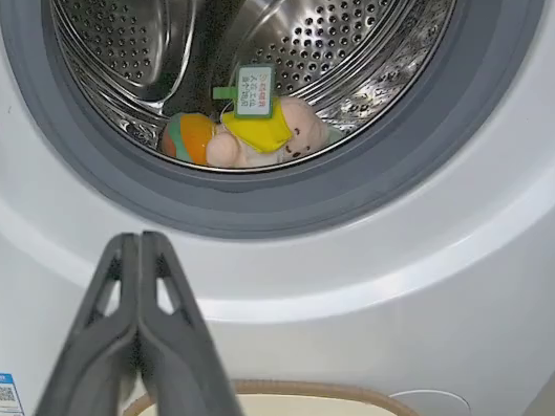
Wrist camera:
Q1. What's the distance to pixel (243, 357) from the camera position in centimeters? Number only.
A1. 49.3

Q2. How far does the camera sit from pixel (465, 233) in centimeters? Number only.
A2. 45.2

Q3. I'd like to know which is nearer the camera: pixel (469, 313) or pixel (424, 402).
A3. pixel (469, 313)

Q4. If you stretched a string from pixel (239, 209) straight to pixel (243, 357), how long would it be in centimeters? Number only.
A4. 15.7

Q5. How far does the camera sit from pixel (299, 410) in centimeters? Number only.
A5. 52.5

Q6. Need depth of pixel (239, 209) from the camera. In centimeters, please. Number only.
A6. 42.9

